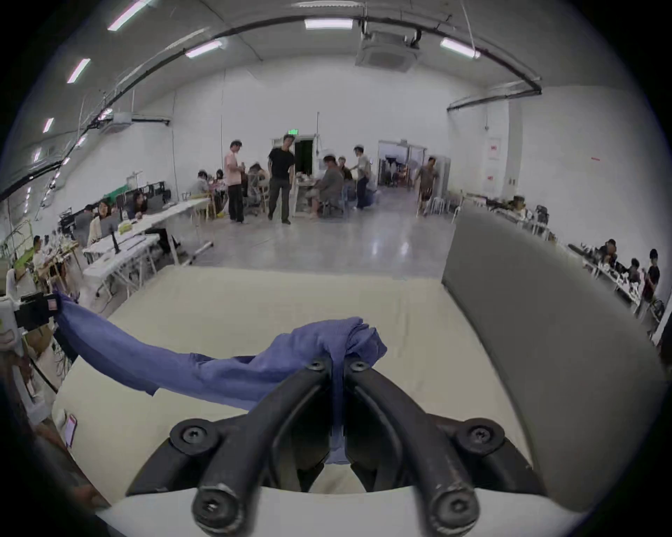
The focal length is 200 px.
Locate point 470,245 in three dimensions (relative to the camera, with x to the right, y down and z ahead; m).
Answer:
(0.641, -0.110, 0.803)

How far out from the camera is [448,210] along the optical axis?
18.801 feet

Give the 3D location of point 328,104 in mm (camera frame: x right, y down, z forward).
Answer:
(-252, -5272, 4972)

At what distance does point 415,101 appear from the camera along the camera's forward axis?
474.7 centimetres

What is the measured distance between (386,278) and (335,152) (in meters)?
6.084

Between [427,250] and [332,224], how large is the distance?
5.982 feet

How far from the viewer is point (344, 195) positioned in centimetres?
392.3

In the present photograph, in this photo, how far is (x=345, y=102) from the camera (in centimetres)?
494.2

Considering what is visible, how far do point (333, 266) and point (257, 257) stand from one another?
1005mm

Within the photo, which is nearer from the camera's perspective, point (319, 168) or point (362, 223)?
point (362, 223)

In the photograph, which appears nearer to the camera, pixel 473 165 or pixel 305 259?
pixel 305 259

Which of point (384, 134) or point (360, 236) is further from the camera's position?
point (384, 134)

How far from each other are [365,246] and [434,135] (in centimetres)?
572.9

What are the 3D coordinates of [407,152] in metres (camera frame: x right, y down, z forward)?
(2.462, -3.982, 5.788)

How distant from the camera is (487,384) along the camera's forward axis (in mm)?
503

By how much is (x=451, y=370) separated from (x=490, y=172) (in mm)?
7965

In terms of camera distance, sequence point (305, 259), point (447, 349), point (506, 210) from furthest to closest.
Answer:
point (506, 210), point (305, 259), point (447, 349)

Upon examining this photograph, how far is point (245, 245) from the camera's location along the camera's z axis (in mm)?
2795

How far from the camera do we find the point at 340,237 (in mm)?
3198

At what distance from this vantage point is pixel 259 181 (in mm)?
4157

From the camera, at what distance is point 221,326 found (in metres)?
0.758

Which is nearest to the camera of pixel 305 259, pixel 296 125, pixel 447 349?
pixel 447 349

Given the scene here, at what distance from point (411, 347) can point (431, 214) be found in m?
5.617
